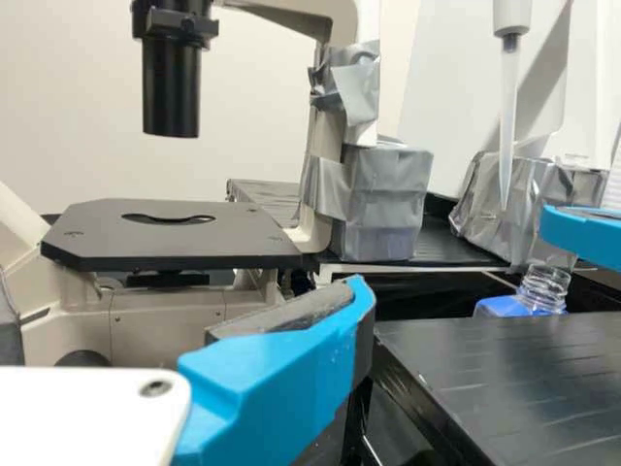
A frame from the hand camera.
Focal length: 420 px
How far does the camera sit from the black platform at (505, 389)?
9.2 inches
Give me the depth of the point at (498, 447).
7.5 inches
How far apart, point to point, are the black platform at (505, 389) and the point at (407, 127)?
22.6 inches
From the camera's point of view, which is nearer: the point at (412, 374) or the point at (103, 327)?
The point at (412, 374)
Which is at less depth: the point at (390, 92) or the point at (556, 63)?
The point at (556, 63)
